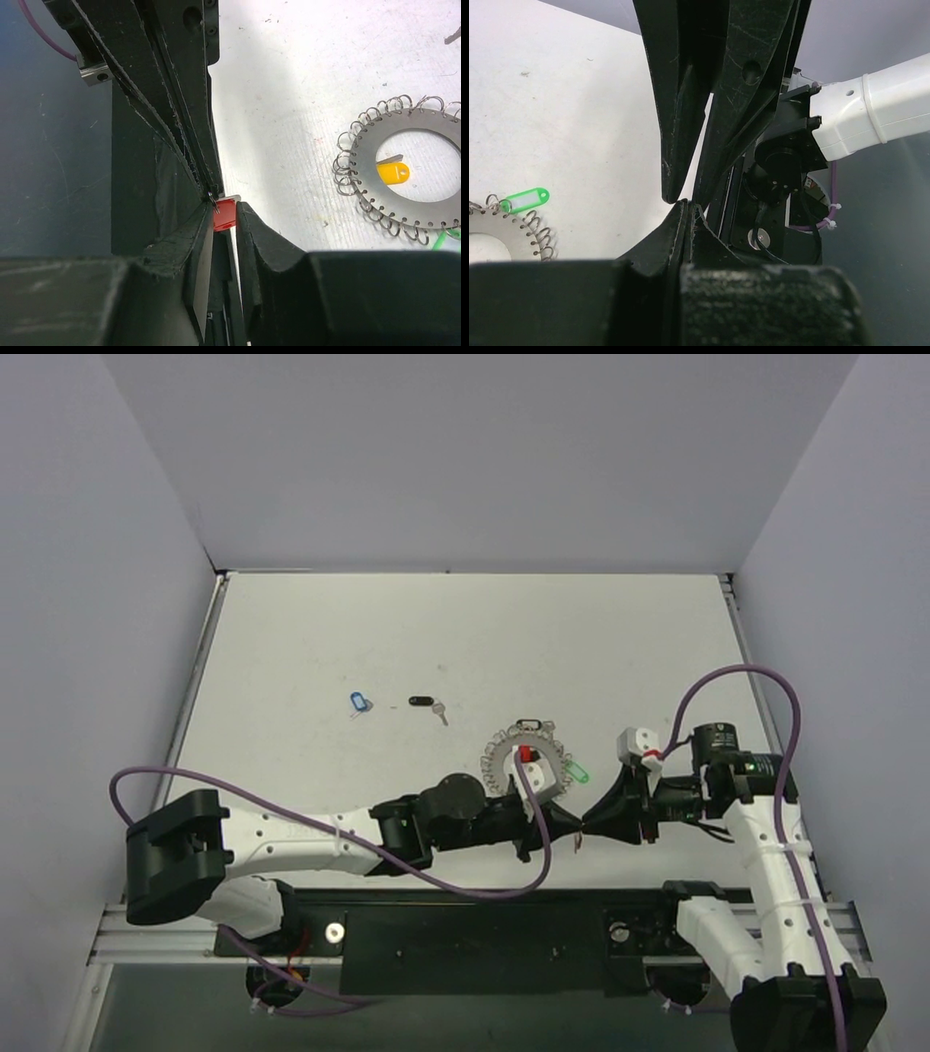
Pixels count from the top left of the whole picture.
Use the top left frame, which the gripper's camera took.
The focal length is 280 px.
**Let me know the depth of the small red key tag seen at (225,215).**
roughly 5.8 in

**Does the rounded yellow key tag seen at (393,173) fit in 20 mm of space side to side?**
no

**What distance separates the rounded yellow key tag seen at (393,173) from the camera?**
roughly 11.9 in

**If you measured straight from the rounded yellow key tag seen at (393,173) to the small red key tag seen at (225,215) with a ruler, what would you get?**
roughly 9.4 in

